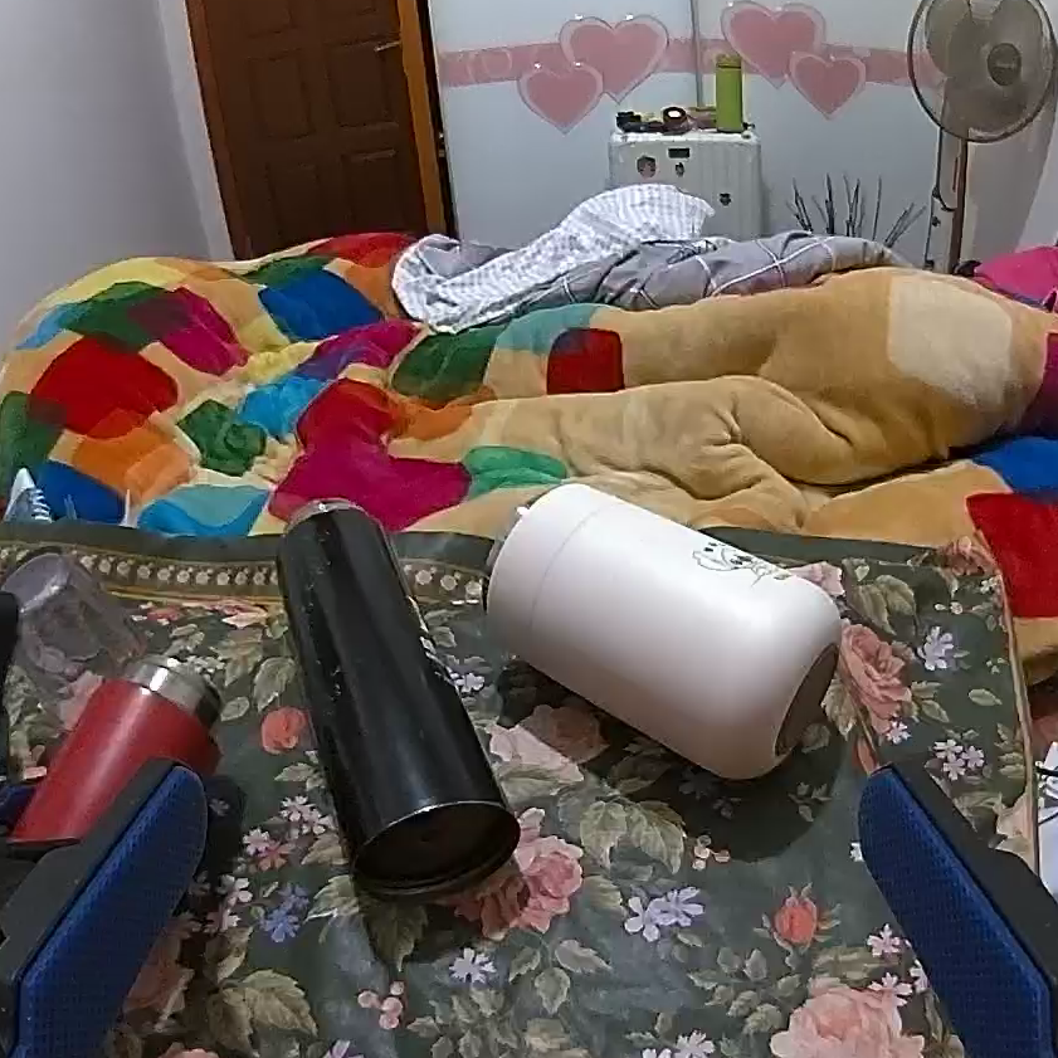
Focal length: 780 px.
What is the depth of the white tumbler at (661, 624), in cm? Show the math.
Actual size ≈ 7.8 cm
Opposite edges: (616, 716), (706, 535)
Size in pixels = √((706 − 616)² + (716 − 535)²) = 202 px
Depth = focal length × actual size / size in pixels = 780 × 7.8 / 202 = 30.1 cm
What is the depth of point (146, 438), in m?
0.708
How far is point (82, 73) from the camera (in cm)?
171.2
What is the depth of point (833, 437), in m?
0.605
